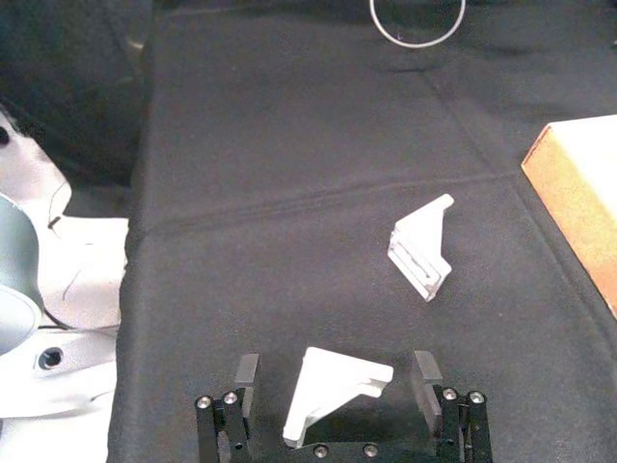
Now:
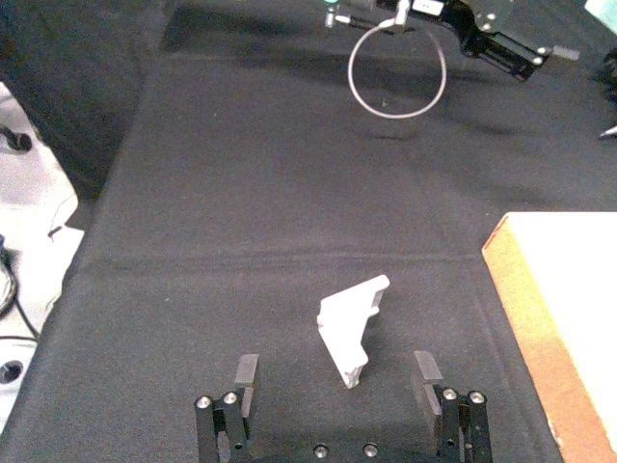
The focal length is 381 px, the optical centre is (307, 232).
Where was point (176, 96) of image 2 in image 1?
[191, 54]
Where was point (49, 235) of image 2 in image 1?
[50, 227]
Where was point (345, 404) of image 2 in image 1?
[427, 315]
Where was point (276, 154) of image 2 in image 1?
[305, 99]
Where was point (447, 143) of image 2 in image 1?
[468, 69]
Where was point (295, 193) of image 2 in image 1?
[334, 134]
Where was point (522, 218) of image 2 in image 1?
[565, 126]
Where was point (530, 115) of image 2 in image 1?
[542, 31]
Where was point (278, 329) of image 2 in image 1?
[349, 259]
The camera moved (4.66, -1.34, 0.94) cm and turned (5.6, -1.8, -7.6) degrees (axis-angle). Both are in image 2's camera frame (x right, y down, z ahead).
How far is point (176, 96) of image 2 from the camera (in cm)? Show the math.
Match in image 1: (191, 54)
Lens distortion: small
Without the rotation = (191, 54) rotated by (-5.6, 1.8, 7.6) degrees = (229, 87)
Disparity in x = 229 - 176 = 53 px
Pixels from centre = 229 - 307 = -78 px
Depth = (focal length · move right - pixels from centre · move ahead) / disparity = (381 · 4.66 - (-78) · 0.94) / 53 = (1775.46 - (-73.32)) / 53 = 1848.78 / 53 = 34.9 cm
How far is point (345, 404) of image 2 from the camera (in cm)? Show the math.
Match in image 1: (427, 315)
Lens distortion: small
Without the rotation = (427, 315) rotated by (-5.6, 1.8, 7.6) degrees = (429, 373)
Disparity in x = 429 - 345 = 84 px
Pixels from centre = 429 - 307 = 122 px
Depth = (focal length · move right - pixels from centre · move ahead) / disparity = (381 · 4.66 - 122 · 0.94) / 84 = (1775.46 - 114.68) / 84 = 1660.78 / 84 = 19.8 cm
